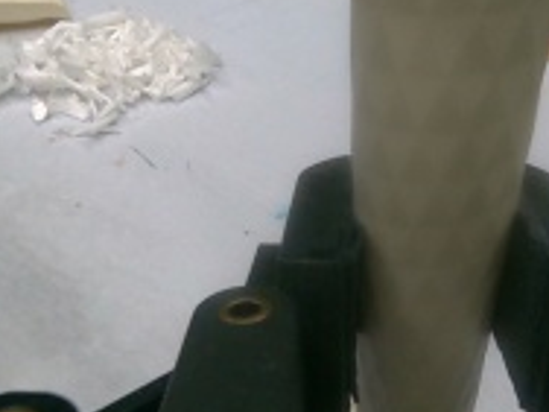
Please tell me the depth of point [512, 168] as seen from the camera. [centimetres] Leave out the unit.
7.8

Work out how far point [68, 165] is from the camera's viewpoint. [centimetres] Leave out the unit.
35.2

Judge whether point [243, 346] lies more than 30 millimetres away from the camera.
Yes.

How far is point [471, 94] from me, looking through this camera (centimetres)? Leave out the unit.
7.0

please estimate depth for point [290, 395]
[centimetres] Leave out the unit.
6.1

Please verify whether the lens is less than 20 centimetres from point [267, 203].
No.

